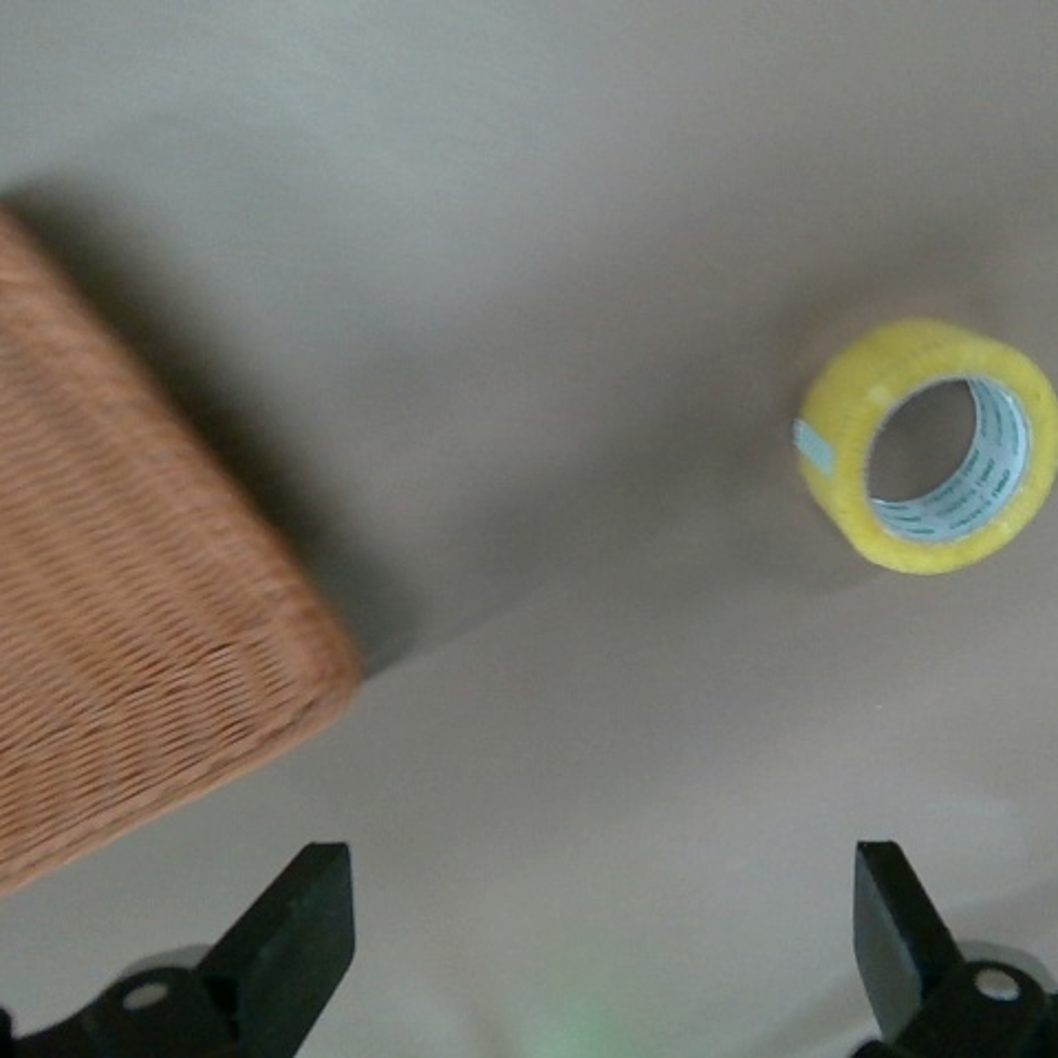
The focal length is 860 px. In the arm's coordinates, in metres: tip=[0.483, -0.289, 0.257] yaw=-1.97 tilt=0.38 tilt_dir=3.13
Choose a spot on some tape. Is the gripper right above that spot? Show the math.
Tape: pixel (940, 530)
Spot straight below the gripper: (550, 443)
Gap right in the image ≈ 0.184 m
Gap up in the image ≈ -0.050 m
Image right, in the arm's axes = (cos(yaw), sin(yaw)) = (cos(-1.97), sin(-1.97)) = (-0.389, -0.921)
Image up, in the arm's axes = (-sin(yaw), cos(yaw)) = (0.921, -0.389)
Move = gap right * image right + gap up * image up = 0.184 * (-0.389, -0.921) + (-0.050) * (0.921, -0.389) = (-0.118, -0.150) m
Target = tip + move = (0.483, -0.289) + (-0.118, -0.150) = (0.365, -0.439) m
Length of the move = sqrt((-0.118)^2 + (-0.150)^2) = 0.191 m
Lined up (within 0.02 m)? 0.191 >= 0.02, so no
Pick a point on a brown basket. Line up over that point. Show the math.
Brown basket: pixel (146, 649)
Spot straight below the gripper: (550, 443)
Gap right in the image ≈ -0.193 m
Gap up in the image ≈ -0.083 m
Image right, in the arm's axes = (cos(yaw), sin(yaw)) = (cos(-1.97), sin(-1.97)) = (-0.389, -0.921)
Image up, in the arm's axes = (-sin(yaw), cos(yaw)) = (0.921, -0.389)
Move = gap right * image right + gap up * image up = -0.193 * (-0.389, -0.921) + (-0.083) * (0.921, -0.389) = (-0.001, 0.210) m
Target = tip + move = (0.483, -0.289) + (-0.001, 0.210) = (0.482, -0.079) m
Length of the move = sqrt((-0.001)^2 + 0.210^2) = 0.210 m
Lined up already (within 0.02 m)? 0.210 >= 0.02, so no
